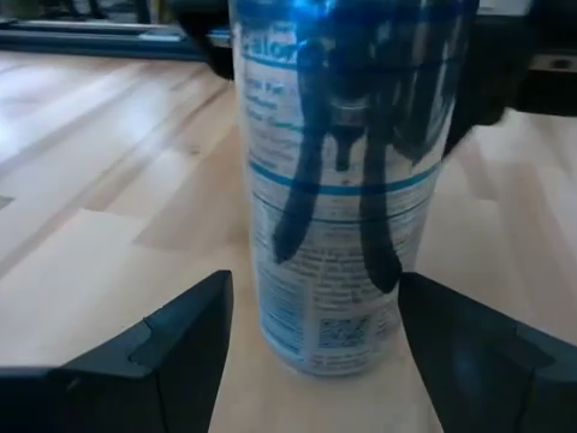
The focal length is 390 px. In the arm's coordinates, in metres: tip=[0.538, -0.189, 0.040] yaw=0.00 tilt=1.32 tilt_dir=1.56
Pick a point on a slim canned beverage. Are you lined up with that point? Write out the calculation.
Slim canned beverage: at (348, 64)
Where the gripper would land if it went straight down: (317, 288)
Offset right in the image ≈ 0.000 m
Offset up in the image ≈ -0.005 m (as if seen from straight overhead; perspective puts the point's pixel above the landing spot)
Image right, in the arm's axes = (cos(yaw), sin(yaw)) = (cos(0.00), sin(0.00)) = (1.000, 0.000)
Image up, in the arm's axes = (-sin(yaw), cos(yaw)) = (0.000, 1.000)
Move = offset right × image right + offset up × image up = 0.000 × (1.000, 0.000) + (-0.005) × (0.000, 1.000) = (0.000, -0.005) m
Target = tip + move = (0.538, -0.189) + (0.000, -0.005) = (0.538, -0.194) m
Distance to move = √(0.000² + (-0.005)²) = 0.005 m
Lined up (within 0.02 m)? 0.005 < 0.02, so yes
